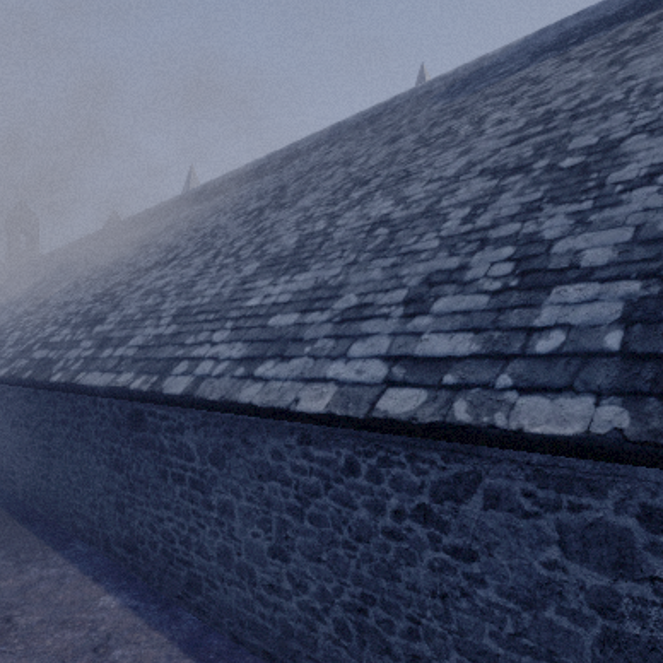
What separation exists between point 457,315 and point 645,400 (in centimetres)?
190

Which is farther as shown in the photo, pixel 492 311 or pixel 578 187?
pixel 578 187

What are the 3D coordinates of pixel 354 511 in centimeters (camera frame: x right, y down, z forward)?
(20, 163, 496)

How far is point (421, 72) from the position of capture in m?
33.9

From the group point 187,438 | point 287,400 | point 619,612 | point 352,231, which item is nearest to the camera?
point 619,612

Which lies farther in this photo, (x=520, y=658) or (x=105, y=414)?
(x=105, y=414)

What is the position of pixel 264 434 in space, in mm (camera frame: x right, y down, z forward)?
(-743, 1121, 5903)

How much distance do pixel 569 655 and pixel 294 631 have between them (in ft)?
9.60

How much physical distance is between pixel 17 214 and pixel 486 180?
3521cm

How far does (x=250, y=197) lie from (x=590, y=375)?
11401 mm

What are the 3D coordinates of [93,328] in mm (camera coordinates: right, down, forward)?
(-5269, -57, 11856)

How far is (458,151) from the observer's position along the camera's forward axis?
25.9 feet

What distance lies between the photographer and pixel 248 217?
470 inches

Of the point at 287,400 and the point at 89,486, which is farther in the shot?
the point at 89,486

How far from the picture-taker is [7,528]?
34.9 feet

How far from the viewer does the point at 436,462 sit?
432cm

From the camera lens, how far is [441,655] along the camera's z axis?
14.1 ft

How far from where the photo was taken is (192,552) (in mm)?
7035

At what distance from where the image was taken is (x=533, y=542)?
3765mm

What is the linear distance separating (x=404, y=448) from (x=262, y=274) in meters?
4.72

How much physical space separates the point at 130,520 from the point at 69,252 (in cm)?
2187

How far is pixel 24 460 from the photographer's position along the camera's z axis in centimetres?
1246

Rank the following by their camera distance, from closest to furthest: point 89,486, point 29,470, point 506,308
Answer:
point 506,308
point 89,486
point 29,470
